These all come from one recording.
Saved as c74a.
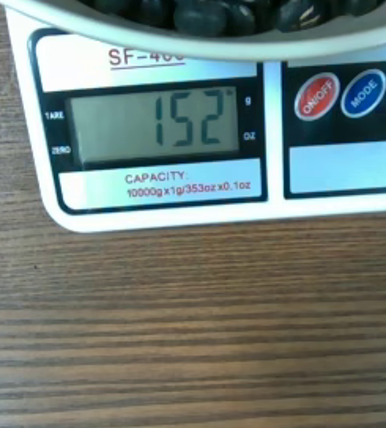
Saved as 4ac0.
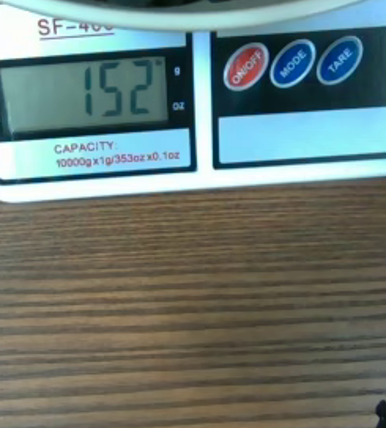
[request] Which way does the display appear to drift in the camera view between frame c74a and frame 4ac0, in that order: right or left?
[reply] left
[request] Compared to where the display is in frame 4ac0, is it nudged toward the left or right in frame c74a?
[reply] right
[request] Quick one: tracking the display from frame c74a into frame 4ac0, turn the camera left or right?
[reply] left
